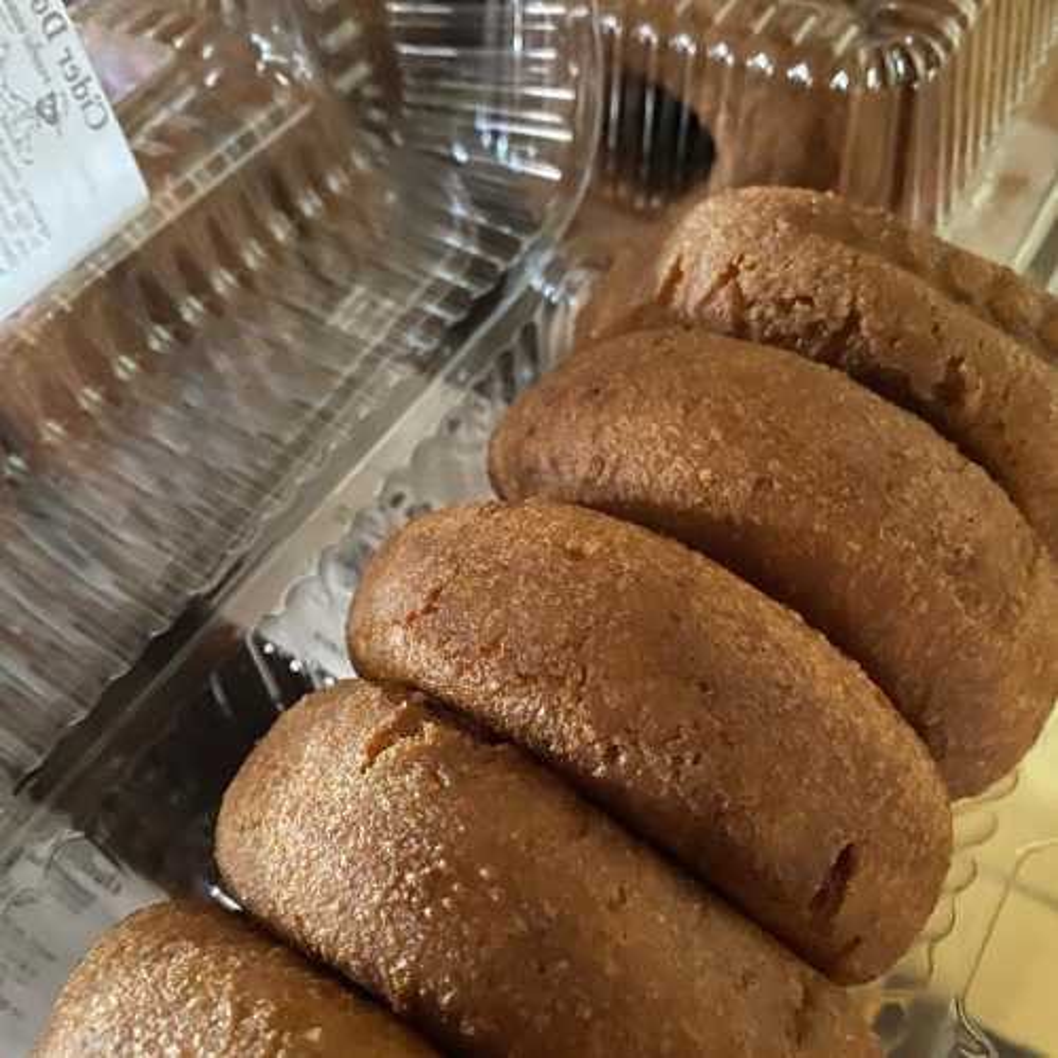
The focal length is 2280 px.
The brown round pastry at (676, 712) appears at a camera distance of 0.261 m.
The estimated depth of pixel (910, 574) from the camera is 0.280 m.
Pixel (13, 130) has a depth from the camera of 0.324 m.
The camera sees pixel (800, 644) at a depth of 0.269 m.
From the viewpoint of this photo, pixel (544, 870) is 0.250 m away.
